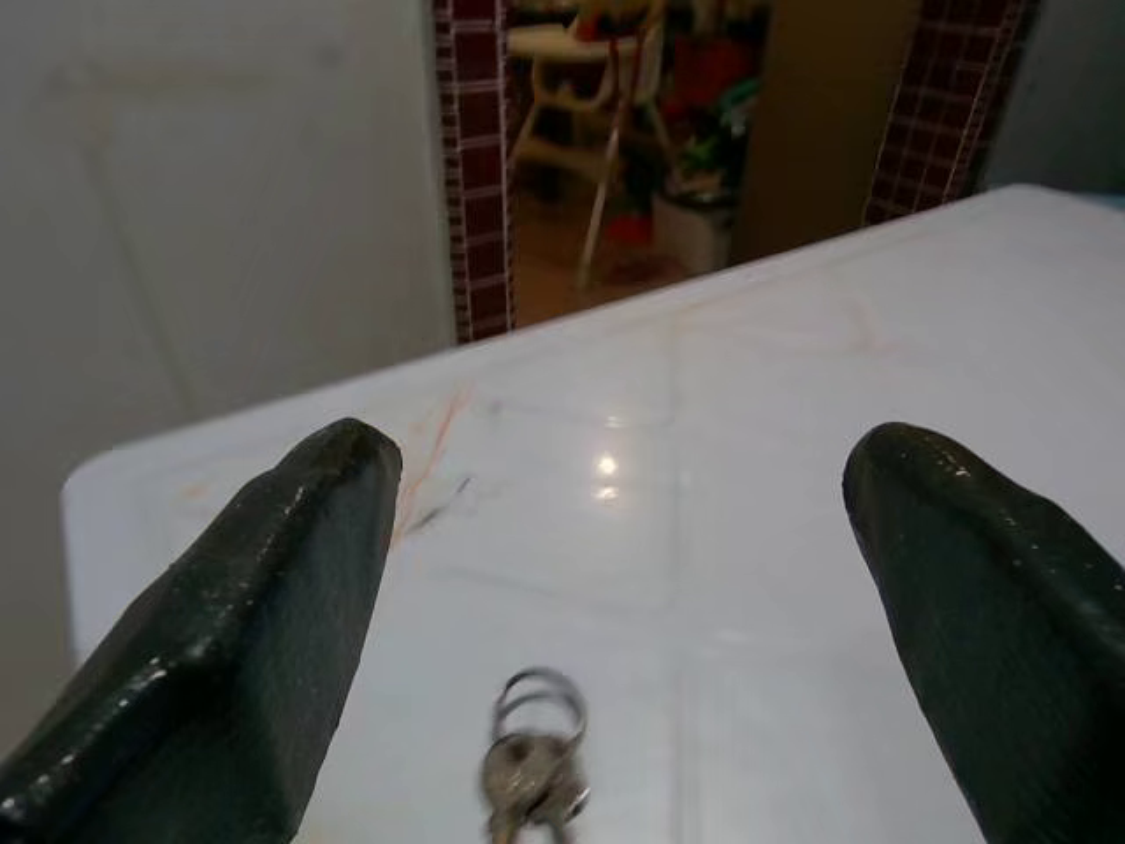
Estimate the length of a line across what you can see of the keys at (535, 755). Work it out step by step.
Actual span: about 2.7 cm
Opposite edges: (486, 755), (577, 755)
Span in pixels = 577 - 486 = 91 px
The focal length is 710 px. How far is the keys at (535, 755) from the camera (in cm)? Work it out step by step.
Distance = focal length * actual span / span in pixels = 710 * 2.7 / 91 = 21.1 cm
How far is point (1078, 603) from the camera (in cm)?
6.2
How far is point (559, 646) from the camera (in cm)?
24.0
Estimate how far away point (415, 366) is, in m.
0.387
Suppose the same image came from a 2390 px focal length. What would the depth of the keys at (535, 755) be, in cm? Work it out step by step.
Distance = focal length * actual span / span in pixels = 2390 * 2.7 / 91 = 70.9 cm
